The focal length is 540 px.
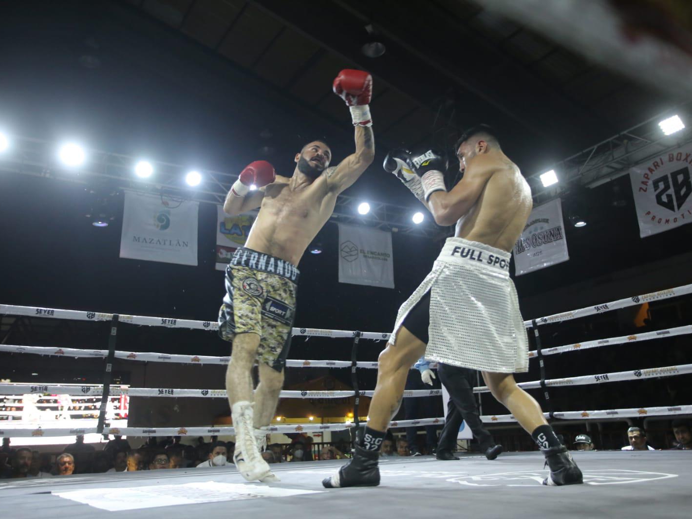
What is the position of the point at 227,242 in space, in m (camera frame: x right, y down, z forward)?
(-1.62, -0.23, 7.37)

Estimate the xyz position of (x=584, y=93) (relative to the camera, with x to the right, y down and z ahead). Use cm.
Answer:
(314, -219, 714)

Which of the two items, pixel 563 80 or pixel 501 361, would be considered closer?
pixel 501 361

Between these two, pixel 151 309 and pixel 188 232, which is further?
pixel 151 309

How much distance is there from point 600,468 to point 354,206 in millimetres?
6464

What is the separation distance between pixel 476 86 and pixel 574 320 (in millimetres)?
6096

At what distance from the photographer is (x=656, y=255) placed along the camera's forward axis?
9.59 m

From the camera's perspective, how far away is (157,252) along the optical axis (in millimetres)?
6777

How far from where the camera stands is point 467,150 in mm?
2149

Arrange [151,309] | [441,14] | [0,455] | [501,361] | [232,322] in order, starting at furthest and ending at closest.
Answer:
[151,309]
[441,14]
[0,455]
[232,322]
[501,361]

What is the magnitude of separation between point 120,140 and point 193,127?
107cm

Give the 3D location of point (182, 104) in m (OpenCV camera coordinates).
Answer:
(-2.37, -2.25, 7.84)

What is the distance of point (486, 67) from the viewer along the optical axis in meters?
6.98

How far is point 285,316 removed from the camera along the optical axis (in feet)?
8.21

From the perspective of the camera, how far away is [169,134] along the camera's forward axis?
25.6 ft

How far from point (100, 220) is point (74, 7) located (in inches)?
107

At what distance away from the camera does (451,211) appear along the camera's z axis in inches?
76.2

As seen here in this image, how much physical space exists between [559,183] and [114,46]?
639cm

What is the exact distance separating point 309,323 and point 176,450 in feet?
14.9

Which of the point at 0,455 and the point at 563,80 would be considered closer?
the point at 0,455

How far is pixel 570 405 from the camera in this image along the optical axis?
30.7 ft

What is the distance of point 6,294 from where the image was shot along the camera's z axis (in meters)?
8.00

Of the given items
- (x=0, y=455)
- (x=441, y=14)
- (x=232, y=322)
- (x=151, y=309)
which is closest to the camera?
(x=232, y=322)
